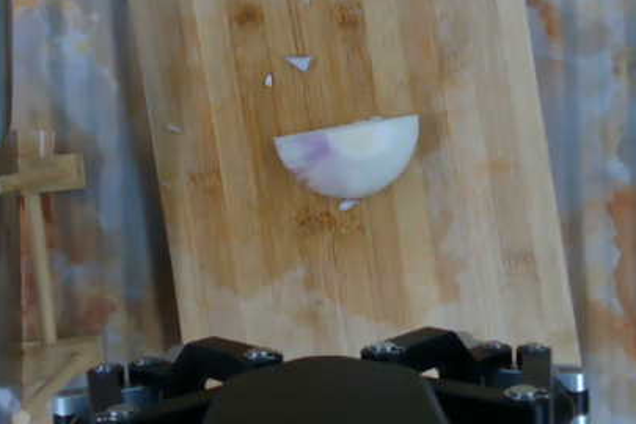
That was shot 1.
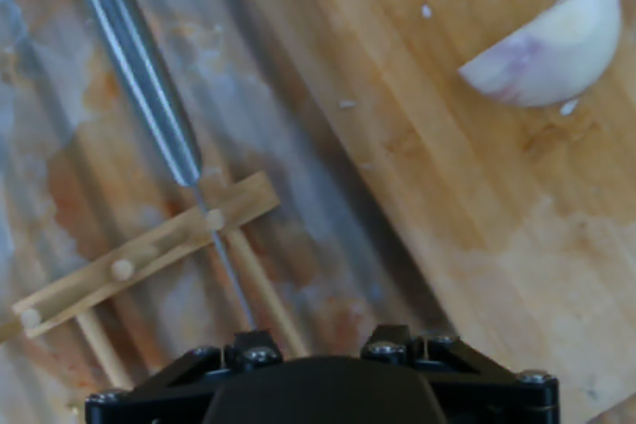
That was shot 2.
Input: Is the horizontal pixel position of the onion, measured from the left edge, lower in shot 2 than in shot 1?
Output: No.
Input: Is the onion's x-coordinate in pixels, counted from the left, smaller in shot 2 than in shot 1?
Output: No.
